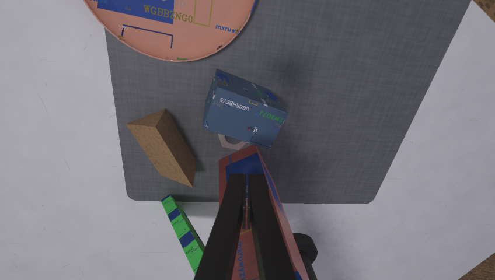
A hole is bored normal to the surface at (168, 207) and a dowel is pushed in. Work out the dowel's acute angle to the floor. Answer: 0°
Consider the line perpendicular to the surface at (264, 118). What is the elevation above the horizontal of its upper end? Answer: 90°
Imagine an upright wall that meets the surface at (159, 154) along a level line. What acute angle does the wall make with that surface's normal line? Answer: 46°
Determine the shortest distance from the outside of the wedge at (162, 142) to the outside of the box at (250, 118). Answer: 2.0in
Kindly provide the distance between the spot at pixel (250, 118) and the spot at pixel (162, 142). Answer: 4.1in
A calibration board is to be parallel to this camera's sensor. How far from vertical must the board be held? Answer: 62°
